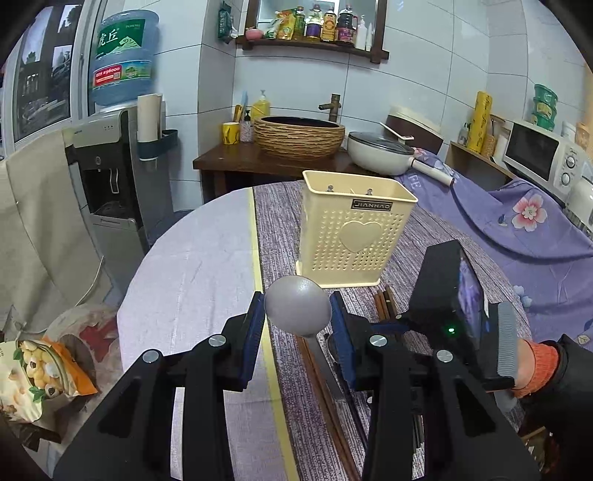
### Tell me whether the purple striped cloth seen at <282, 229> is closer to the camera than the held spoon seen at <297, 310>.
No

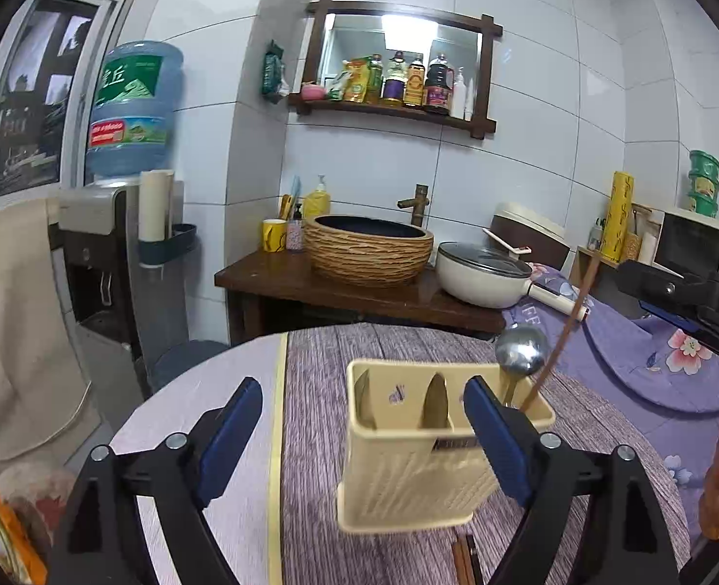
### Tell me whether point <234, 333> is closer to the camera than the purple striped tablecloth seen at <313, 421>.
No

